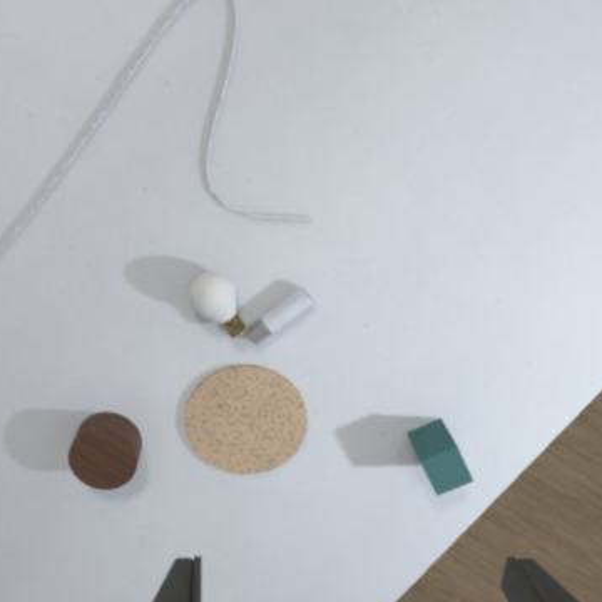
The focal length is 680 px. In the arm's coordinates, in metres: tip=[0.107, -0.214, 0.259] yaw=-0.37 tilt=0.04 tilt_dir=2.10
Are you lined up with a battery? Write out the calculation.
Battery: pixel (278, 316)
Spot straight below the gripper: (272, 225)
Error right in the picture ≈ 0.006 m
Error up in the picture ≈ -0.059 m
Picture right, in the arm's axes = (cos(yaw), sin(yaw)) = (cos(-0.37), sin(-0.37)) = (0.932, -0.362)
Picture up, in the arm's axes = (-sin(yaw), cos(yaw)) = (0.362, 0.932)
Move = error right × picture right + error up × picture up = 0.006 × (0.932, -0.362) + (-0.059) × (0.362, 0.932) = (-0.016, -0.057) m
New position = tip + move = (0.107, -0.214) + (-0.016, -0.057) = (0.091, -0.271) m
Length of the move = √((-0.016)² + (-0.057)²) = 0.059 m
Lined up (within 0.02 m)? 0.059 ≥ 0.02, so no
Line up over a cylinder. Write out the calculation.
Cylinder: pixel (106, 450)
Spot straight below the gripper: (272, 225)
Error right in the picture ≈ -0.117 m
Error up in the picture ≈ -0.159 m
Picture right, in the arm's axes = (cos(yaw), sin(yaw)) = (cos(-0.37), sin(-0.37)) = (0.932, -0.362)
Picture up, in the arm's axes = (-sin(yaw), cos(yaw)) = (0.362, 0.932)
Move = error right × picture right + error up × picture up = -0.117 × (0.932, -0.362) + (-0.159) × (0.362, 0.932) = (-0.167, -0.106) m
New position = tip + move = (0.107, -0.214) + (-0.167, -0.106) = (-0.060, -0.320) m
Length of the move = √((-0.167)² + (-0.106)²) = 0.198 m
Lined up before moving (within 0.02 m)? 0.198 ≥ 0.02, so no
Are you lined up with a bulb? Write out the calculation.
Bulb: pixel (216, 301)
Spot straight below the gripper: (272, 225)
Error right in the picture ≈ -0.036 m
Error up in the picture ≈ -0.043 m
Picture right, in the arm's axes = (cos(yaw), sin(yaw)) = (cos(-0.37), sin(-0.37)) = (0.932, -0.362)
Picture up, in the arm's axes = (-sin(yaw), cos(yaw)) = (0.362, 0.932)
Move = error right × picture right + error up × picture up = -0.036 × (0.932, -0.362) + (-0.043) × (0.362, 0.932) = (-0.049, -0.027) m
New position = tip + move = (0.107, -0.214) + (-0.049, -0.027) = (0.058, -0.241) m
Length of the move = √((-0.049)² + (-0.027)²) = 0.056 m
Lined up (within 0.02 m)? 0.056 ≥ 0.02, so no
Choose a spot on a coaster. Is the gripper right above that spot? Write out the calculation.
Coaster: pixel (246, 418)
Spot straight below the gripper: (272, 225)
Error right in the picture ≈ -0.015 m
Error up in the picture ≈ -0.144 m
Picture right, in the arm's axes = (cos(yaw), sin(yaw)) = (cos(-0.37), sin(-0.37)) = (0.932, -0.362)
Picture up, in the arm's axes = (-sin(yaw), cos(yaw)) = (0.362, 0.932)
Move = error right × picture right + error up × picture up = -0.015 × (0.932, -0.362) + (-0.144) × (0.362, 0.932) = (-0.066, -0.129) m
New position = tip + move = (0.107, -0.214) + (-0.066, -0.129) = (0.041, -0.343) m
Length of the move = √((-0.066)² + (-0.129)²) = 0.145 m
Lined up (within 0.02 m)? 0.145 ≥ 0.02, so no
